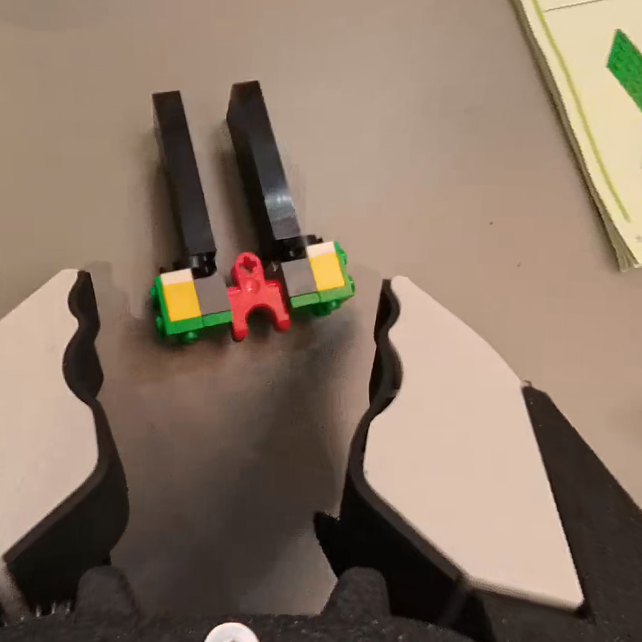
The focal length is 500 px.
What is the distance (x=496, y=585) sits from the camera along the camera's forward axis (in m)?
0.065

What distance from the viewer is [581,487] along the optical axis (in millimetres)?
79

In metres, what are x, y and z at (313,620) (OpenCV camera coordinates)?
(-0.001, 0.032, 0.054)

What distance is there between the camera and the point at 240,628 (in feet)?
0.169

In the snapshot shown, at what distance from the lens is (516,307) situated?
0.578ft

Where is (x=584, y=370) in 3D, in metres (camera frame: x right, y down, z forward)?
(0.083, 0.016, 0.181)

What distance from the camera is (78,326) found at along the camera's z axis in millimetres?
94

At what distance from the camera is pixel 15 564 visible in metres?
0.056

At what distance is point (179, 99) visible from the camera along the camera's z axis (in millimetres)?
133

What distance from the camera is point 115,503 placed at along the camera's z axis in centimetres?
7.2

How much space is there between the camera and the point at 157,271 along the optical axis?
0.462 feet
